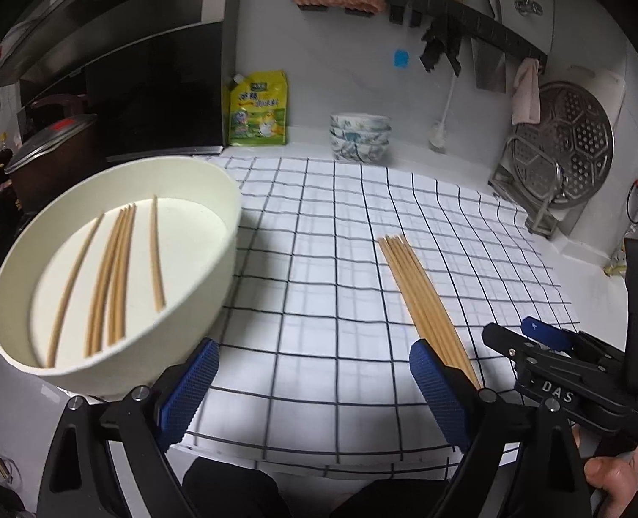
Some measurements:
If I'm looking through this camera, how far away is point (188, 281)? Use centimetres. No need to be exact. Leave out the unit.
20
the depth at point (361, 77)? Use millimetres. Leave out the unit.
450
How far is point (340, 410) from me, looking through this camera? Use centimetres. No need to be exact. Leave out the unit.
16
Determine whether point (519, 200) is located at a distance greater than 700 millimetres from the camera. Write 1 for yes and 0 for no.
0
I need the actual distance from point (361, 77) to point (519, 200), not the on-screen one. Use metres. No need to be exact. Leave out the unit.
0.46
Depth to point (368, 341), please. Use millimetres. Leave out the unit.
210
